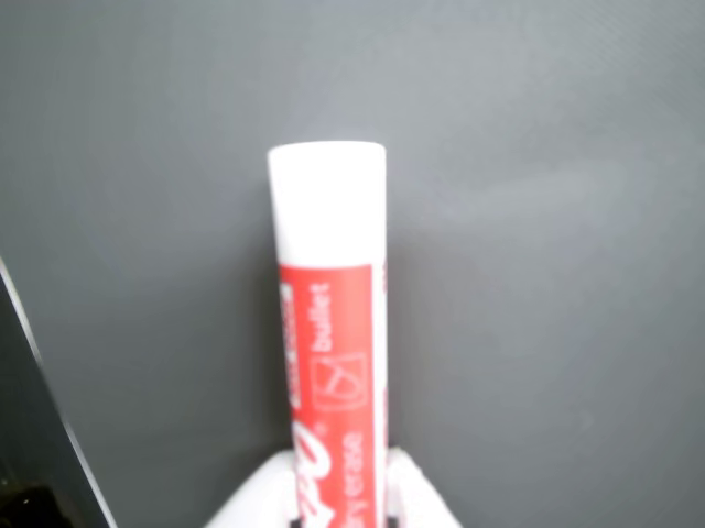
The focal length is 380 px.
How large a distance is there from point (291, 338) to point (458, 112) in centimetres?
5.6

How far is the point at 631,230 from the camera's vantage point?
0.078 metres

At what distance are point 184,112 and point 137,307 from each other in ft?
0.164

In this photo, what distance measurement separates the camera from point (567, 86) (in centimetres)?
7.5

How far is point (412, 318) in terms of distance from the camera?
0.088m

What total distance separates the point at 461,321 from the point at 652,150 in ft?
0.166

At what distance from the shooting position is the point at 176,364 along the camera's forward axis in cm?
10.0

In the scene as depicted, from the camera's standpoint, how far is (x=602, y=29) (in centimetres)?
7.2

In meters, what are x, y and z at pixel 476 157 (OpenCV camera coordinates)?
(0.026, -0.023, 0.080)

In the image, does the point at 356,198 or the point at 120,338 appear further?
the point at 120,338

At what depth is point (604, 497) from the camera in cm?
9.1

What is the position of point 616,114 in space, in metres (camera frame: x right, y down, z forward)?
(0.052, -0.030, 0.074)

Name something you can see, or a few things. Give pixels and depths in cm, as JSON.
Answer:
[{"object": "red label", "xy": [331, 374], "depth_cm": 6.9}]

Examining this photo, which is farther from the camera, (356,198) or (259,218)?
(259,218)

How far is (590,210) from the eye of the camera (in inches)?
3.10

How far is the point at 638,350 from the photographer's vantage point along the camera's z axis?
83 millimetres

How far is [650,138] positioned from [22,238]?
148 millimetres
